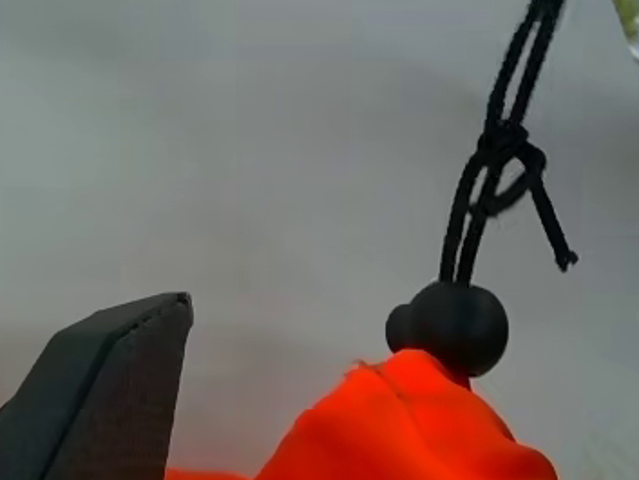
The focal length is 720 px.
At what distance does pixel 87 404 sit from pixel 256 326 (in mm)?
79

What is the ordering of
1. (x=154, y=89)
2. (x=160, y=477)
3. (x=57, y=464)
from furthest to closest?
1. (x=154, y=89)
2. (x=160, y=477)
3. (x=57, y=464)

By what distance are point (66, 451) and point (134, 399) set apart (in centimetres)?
1.7

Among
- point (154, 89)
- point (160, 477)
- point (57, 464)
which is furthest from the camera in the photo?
point (154, 89)

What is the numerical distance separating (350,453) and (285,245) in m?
0.073

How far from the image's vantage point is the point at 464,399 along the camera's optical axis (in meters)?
0.105

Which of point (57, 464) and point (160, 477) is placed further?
point (160, 477)

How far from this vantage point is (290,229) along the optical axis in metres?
0.167

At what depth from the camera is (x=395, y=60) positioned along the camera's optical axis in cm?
22.9

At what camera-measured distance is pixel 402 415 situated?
0.326 feet

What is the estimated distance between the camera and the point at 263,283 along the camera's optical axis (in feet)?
0.506

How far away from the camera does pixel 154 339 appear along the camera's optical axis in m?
0.090

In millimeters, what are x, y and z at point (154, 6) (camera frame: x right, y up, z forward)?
(-44, 63, 197)

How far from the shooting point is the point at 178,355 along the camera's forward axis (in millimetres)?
100

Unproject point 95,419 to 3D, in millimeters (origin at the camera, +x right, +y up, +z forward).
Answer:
(-22, -18, 70)

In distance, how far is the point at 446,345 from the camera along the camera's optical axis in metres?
0.109

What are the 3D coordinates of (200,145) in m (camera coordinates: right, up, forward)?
(-0.028, 0.022, 0.173)

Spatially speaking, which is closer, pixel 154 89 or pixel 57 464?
pixel 57 464

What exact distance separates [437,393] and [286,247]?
68 millimetres

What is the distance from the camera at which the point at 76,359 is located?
74 millimetres

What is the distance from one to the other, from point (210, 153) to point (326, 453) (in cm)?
9.3
